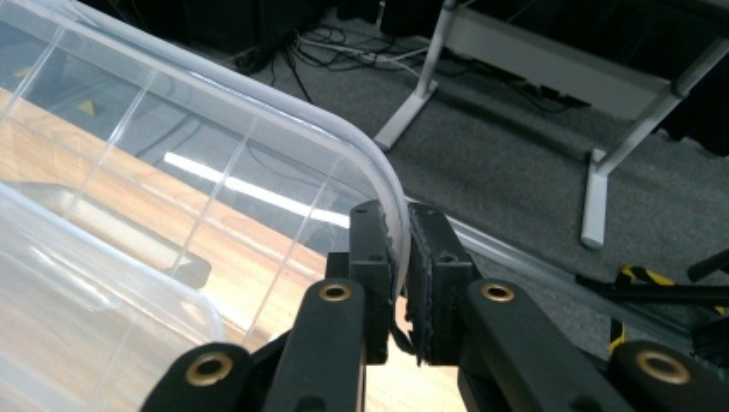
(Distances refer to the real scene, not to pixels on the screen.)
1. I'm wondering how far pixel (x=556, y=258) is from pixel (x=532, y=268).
105 mm
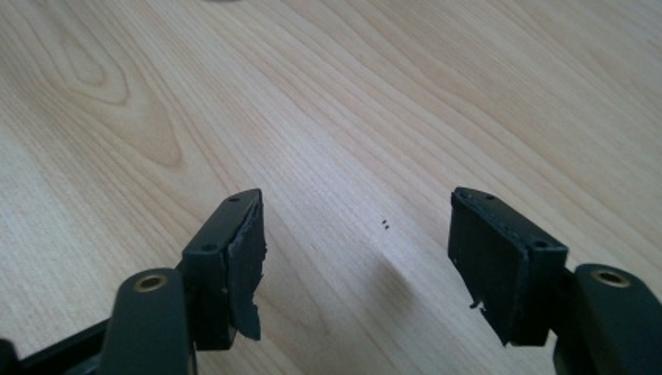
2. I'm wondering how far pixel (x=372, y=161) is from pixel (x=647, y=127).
165 mm
